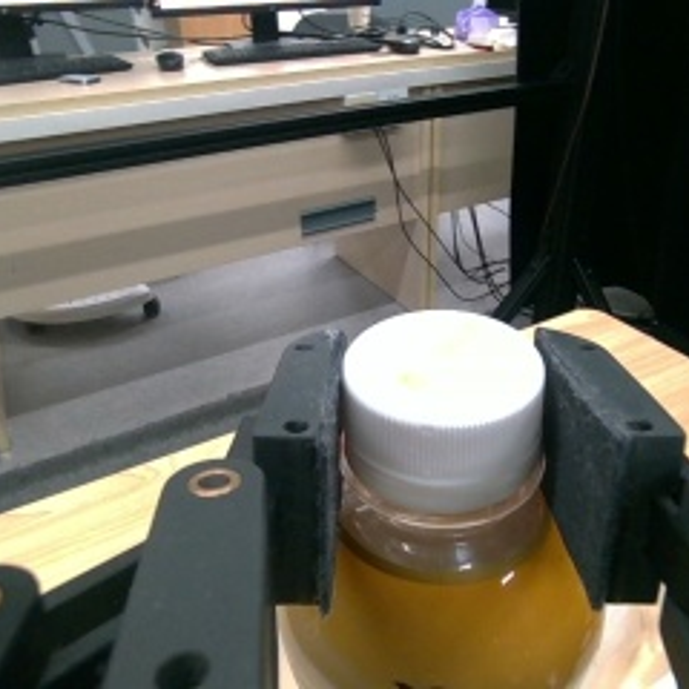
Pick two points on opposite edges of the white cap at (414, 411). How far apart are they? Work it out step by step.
Real size ≈ 2.6 cm
Edges: (345, 411), (541, 411)
Size in the image = 541 - 345 = 196 px
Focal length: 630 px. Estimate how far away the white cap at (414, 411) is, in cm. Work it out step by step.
Depth = focal length * real size / size in the image = 630 * 2.6 / 196 = 8.4 cm
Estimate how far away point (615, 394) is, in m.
0.079
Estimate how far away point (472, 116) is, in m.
1.668
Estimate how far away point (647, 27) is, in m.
1.353
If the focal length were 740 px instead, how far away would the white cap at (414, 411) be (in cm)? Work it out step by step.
Depth = focal length * real size / size in the image = 740 * 2.6 / 196 = 9.8 cm
